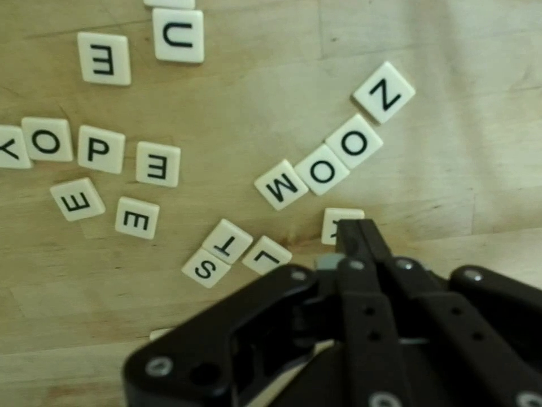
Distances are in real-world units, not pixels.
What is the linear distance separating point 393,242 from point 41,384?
22.8 centimetres

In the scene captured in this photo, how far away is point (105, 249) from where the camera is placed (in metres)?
0.21

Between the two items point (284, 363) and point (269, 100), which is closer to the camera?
point (284, 363)

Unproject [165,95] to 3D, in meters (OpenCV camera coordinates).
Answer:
(-0.044, -0.045, 0.174)

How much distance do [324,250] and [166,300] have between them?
90 millimetres

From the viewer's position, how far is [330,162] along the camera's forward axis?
18.3cm

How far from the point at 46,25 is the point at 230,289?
145mm

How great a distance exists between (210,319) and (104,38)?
4.73 inches

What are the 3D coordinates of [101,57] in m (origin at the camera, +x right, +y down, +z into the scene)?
(-0.066, -0.057, 0.164)

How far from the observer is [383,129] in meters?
0.18

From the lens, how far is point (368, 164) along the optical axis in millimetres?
187

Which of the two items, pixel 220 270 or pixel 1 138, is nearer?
pixel 1 138

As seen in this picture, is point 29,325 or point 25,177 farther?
point 29,325

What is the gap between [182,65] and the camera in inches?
6.64

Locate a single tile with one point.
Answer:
(332, 216)

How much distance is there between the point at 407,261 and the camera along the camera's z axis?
0.13 meters

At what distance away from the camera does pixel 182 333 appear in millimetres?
95

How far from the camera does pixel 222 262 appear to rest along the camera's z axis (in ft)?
0.69
